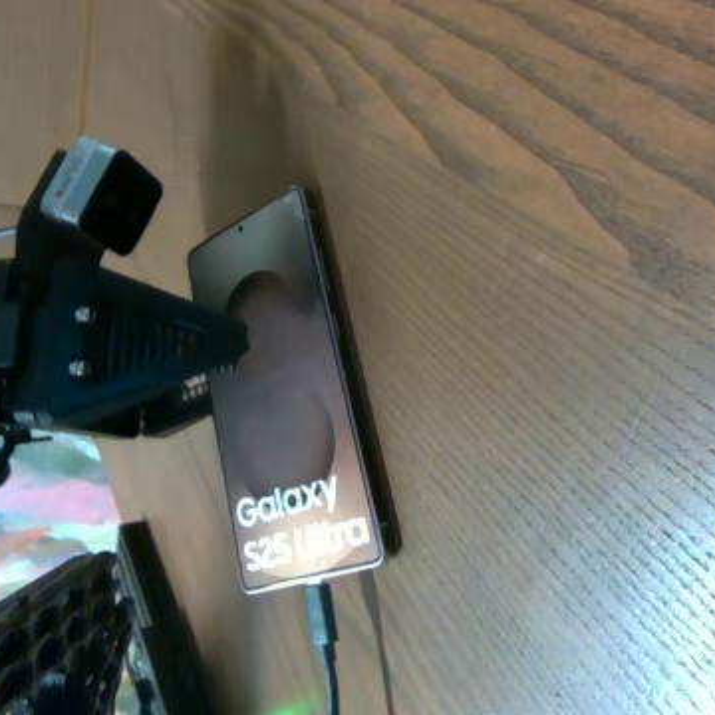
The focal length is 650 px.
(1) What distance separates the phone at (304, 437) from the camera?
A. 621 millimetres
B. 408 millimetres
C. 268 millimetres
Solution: C. 268 millimetres
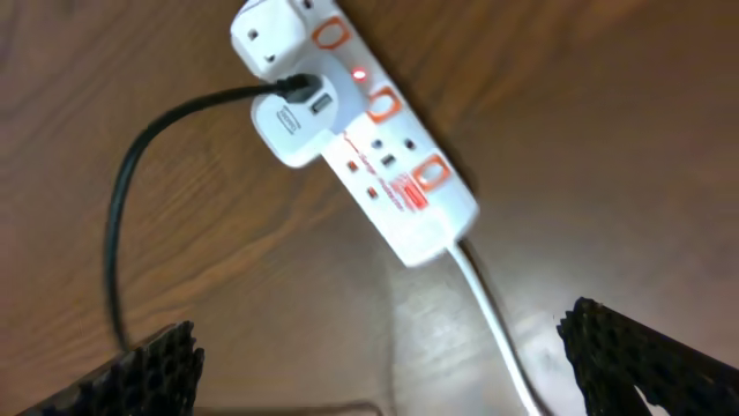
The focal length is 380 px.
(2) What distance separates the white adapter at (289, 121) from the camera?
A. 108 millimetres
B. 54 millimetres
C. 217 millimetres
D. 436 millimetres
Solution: C. 217 millimetres
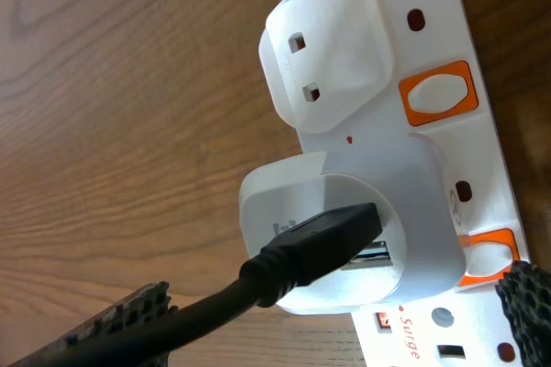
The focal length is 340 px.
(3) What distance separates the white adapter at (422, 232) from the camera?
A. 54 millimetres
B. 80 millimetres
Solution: B. 80 millimetres
